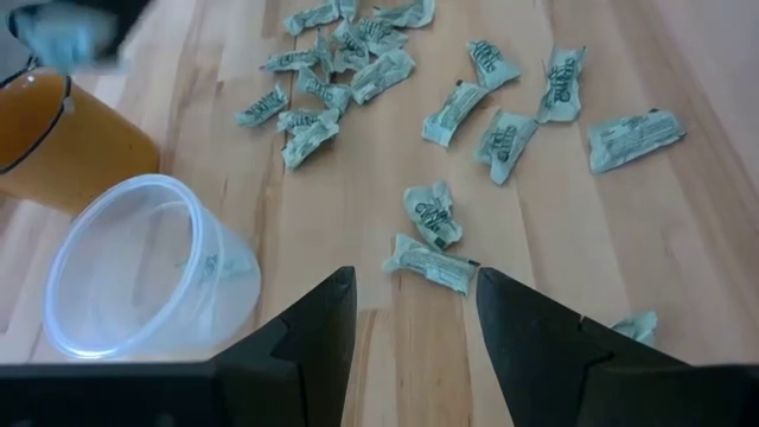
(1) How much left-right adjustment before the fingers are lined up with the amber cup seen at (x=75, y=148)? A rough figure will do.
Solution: Left: 24cm
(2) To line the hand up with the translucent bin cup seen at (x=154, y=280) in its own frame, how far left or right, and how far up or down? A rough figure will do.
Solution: Left: 20cm / down: 10cm
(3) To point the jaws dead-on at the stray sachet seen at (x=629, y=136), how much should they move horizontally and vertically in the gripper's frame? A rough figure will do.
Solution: Right: 14cm / up: 2cm
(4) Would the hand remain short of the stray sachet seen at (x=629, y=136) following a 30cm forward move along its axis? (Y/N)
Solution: N
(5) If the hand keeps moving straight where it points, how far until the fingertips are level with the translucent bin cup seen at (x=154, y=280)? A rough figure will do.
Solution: 18cm
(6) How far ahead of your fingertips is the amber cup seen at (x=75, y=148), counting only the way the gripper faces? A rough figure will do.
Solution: 19cm
